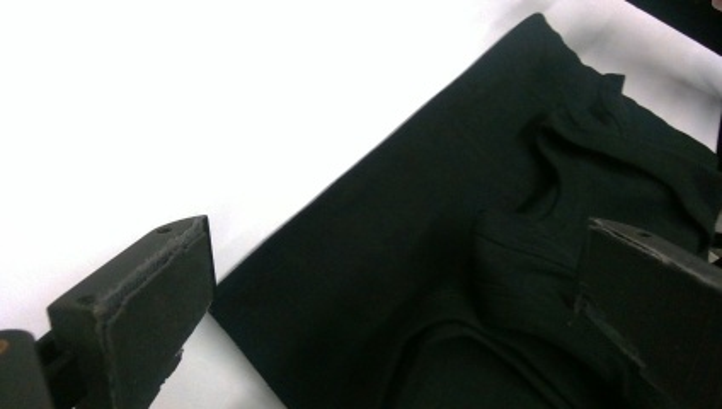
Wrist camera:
Depth reading at the black fabric at pixel <477, 256>?
=> ~0.156 metres
depth of point <366, 326>
=> ~0.164 metres
